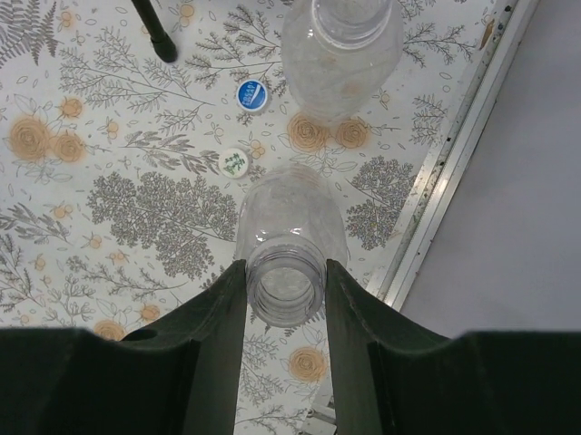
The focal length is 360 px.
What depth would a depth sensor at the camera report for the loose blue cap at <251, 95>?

Approximately 31.9 cm

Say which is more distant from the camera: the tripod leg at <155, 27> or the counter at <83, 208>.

The counter

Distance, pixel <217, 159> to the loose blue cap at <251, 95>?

Approximately 6.9 cm

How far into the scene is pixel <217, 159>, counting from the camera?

Approximately 34.6 cm

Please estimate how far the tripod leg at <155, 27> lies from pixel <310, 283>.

Approximately 27.1 cm

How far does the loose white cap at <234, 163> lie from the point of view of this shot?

Approximately 33.3 cm

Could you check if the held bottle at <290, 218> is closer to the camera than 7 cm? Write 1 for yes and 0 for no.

0

